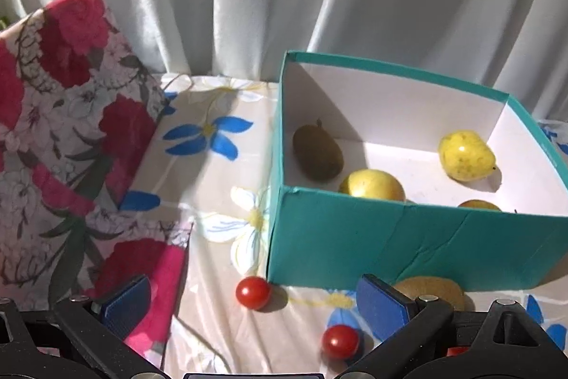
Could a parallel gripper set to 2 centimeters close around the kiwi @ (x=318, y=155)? no
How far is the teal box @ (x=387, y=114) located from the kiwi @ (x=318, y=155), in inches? 4.4 inches
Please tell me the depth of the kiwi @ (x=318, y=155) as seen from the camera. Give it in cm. 35.1 centimeters
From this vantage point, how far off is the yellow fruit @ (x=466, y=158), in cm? 35.8 centimeters
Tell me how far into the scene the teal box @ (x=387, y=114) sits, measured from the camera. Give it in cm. 38.7 centimeters
